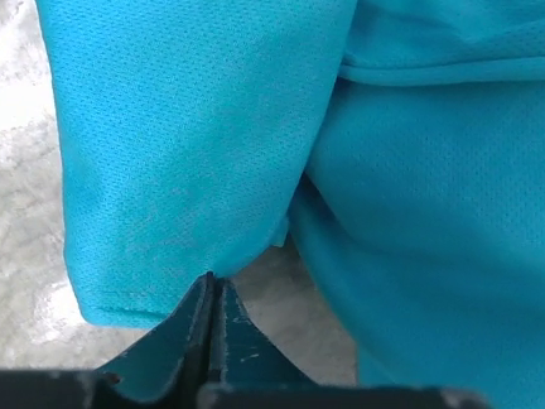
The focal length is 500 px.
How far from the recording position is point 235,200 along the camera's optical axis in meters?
0.134

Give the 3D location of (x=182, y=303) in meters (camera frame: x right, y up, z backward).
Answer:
(-0.022, -0.024, -0.118)

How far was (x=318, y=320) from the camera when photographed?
17.7cm

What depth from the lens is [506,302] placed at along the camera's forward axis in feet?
0.439

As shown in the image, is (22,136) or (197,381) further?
(22,136)

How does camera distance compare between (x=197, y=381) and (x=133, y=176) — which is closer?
(x=197, y=381)

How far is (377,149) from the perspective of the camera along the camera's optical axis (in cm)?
13.5

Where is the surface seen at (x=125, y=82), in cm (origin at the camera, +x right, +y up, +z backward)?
(-3.5, 2.9, -11.7)

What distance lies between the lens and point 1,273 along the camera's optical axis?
0.165 meters

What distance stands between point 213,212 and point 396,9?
72 millimetres

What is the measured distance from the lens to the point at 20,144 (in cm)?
15.5

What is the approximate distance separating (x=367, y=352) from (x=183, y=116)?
0.301 feet

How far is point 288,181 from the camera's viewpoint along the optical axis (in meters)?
0.136

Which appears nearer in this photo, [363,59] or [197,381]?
[197,381]

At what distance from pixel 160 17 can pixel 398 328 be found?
0.347 ft

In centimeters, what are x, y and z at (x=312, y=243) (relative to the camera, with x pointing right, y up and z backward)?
(1.2, -1.2, -15.4)

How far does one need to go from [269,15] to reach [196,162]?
0.039 metres

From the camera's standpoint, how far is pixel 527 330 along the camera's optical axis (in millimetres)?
134

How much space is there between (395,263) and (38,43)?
126mm

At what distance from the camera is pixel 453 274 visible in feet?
0.450

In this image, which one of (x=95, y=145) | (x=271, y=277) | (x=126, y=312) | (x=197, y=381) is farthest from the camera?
(x=271, y=277)

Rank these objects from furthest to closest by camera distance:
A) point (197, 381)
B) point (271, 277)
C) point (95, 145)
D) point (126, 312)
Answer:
point (271, 277), point (126, 312), point (95, 145), point (197, 381)

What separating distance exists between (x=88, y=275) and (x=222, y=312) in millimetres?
48
